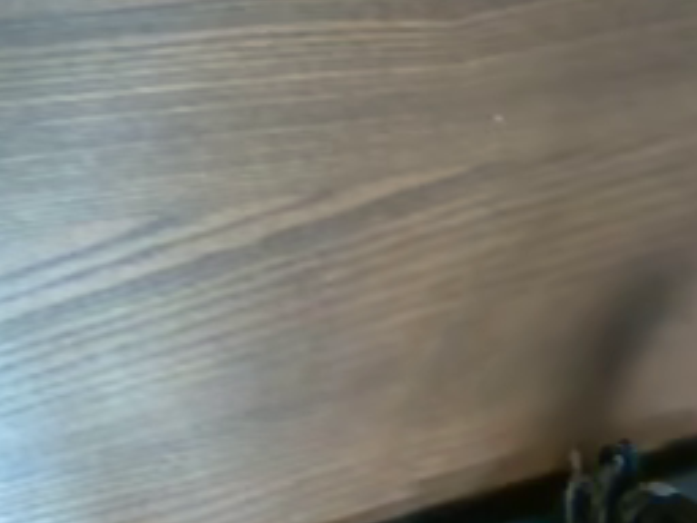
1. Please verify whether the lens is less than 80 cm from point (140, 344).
Yes.
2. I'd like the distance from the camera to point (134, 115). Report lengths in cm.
34.7 cm.
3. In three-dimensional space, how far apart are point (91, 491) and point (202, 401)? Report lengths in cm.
6.8 cm.
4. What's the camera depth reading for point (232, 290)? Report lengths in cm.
40.5 cm.
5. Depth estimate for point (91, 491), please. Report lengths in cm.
41.6 cm.
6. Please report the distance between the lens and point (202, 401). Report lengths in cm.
42.5 cm.
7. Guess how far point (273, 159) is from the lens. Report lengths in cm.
38.6 cm.
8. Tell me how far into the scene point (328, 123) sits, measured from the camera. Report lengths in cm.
39.2 cm.
